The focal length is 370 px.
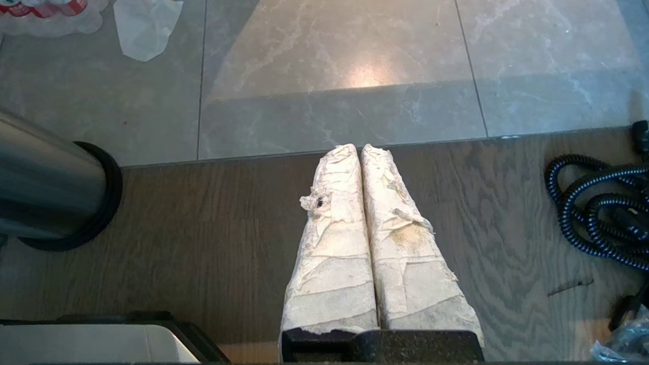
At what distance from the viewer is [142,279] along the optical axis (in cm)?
70.9

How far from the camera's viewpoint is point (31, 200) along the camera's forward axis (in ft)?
1.917

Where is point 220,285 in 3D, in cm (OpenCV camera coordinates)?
(-19.9, 19.6, 69.7)

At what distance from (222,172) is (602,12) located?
37.27 inches

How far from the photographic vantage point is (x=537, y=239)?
0.686 metres

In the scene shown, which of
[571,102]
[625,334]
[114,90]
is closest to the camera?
[625,334]

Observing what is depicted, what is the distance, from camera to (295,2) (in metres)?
0.896

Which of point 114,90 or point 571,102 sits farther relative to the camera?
point 114,90

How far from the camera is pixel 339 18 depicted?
2.868 ft

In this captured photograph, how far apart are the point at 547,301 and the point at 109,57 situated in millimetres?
1077

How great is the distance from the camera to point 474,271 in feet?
2.212

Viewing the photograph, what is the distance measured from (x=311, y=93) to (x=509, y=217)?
0.483 meters

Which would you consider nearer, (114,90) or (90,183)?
(90,183)

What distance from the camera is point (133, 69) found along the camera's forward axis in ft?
2.816

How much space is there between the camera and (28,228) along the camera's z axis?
624 millimetres

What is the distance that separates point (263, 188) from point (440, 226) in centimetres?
35.9

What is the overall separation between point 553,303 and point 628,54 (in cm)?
59.0

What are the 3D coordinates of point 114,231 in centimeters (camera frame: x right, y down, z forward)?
(-42.5, 10.0, 74.1)

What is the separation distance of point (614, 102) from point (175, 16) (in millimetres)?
1026

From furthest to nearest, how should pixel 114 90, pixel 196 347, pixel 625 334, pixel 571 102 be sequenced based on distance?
1. pixel 114 90
2. pixel 571 102
3. pixel 625 334
4. pixel 196 347

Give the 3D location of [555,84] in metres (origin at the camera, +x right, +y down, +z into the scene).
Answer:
(0.505, -0.214, 0.787)

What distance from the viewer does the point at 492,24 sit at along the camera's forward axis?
2.776 ft

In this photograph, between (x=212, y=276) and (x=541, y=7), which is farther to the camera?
(x=541, y=7)
